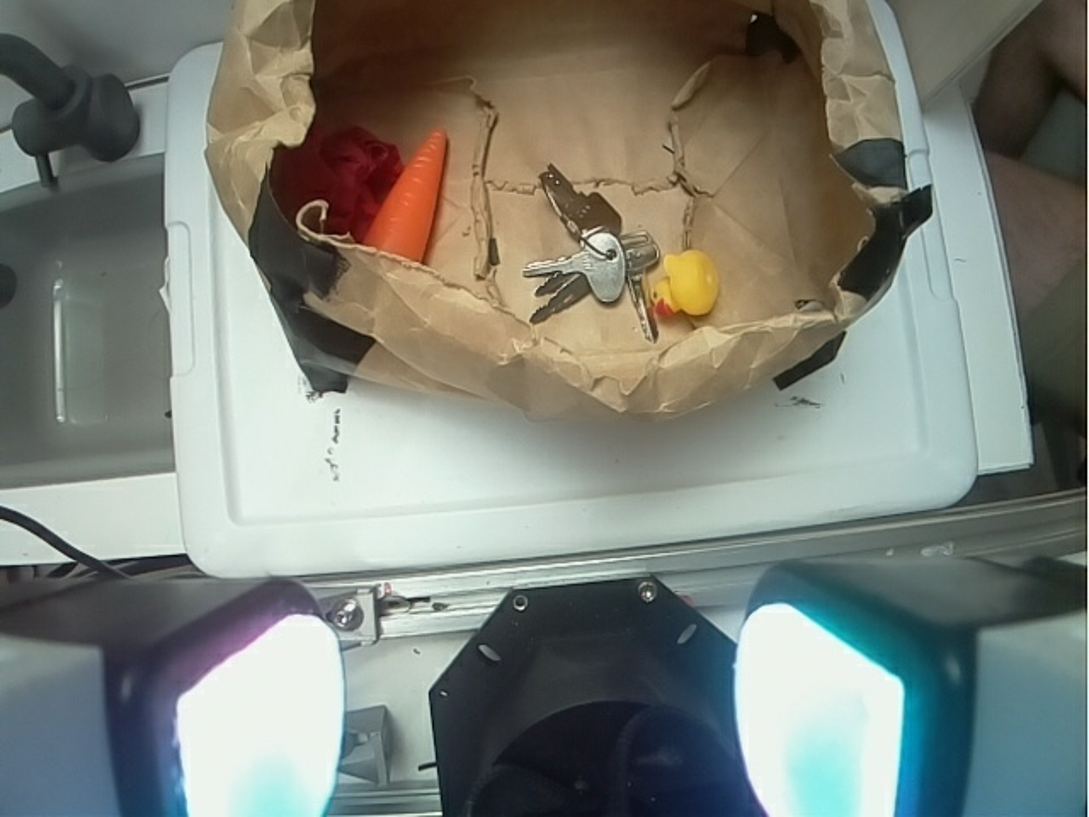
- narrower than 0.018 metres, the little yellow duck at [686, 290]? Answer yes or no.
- No.
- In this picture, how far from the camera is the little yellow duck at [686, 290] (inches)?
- It's about 10.3 inches away.
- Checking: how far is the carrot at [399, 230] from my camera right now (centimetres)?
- It's about 26.3 centimetres away.
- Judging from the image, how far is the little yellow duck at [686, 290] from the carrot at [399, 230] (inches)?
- Somewhere around 5.4 inches.
